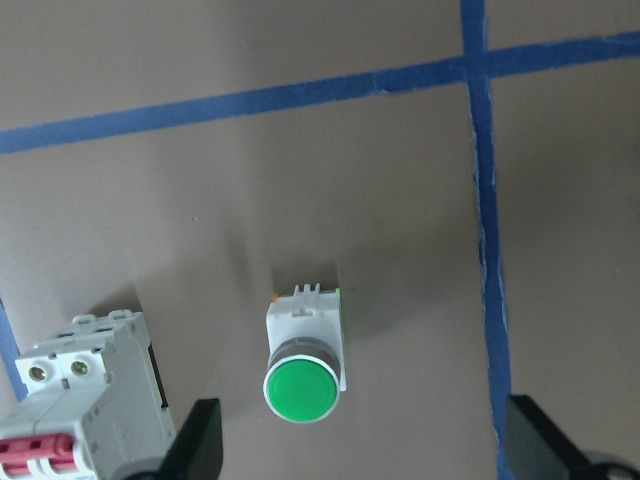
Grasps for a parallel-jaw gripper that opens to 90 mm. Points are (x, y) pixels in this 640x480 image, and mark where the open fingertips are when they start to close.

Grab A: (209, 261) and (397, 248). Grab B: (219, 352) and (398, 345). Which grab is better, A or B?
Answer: B

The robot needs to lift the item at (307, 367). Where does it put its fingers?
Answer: [[246, 354], [370, 345]]

